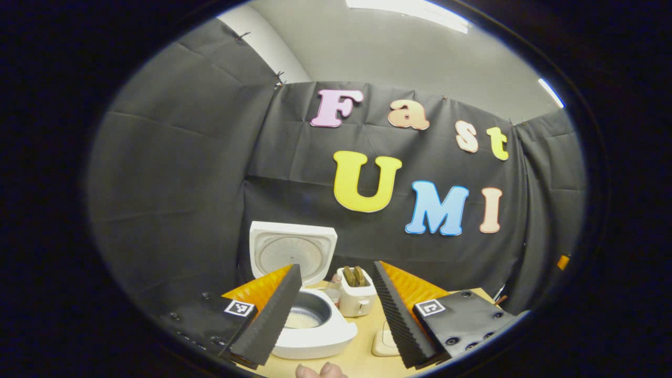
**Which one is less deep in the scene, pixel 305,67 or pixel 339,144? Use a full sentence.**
Between pixel 305,67 and pixel 339,144, the one closer to the camera is pixel 339,144.

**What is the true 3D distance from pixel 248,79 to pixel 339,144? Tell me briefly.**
Straight-line distance, pixel 248,79 to pixel 339,144: 32.0 inches.

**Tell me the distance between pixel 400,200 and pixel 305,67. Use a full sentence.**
Pixel 305,67 lies at a distance from pixel 400,200 of about 113.3 inches.

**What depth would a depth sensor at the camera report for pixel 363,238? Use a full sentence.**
From where the picture was taken, pixel 363,238 is about 33.3 inches away.

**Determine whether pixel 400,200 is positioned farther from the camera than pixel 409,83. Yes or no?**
no

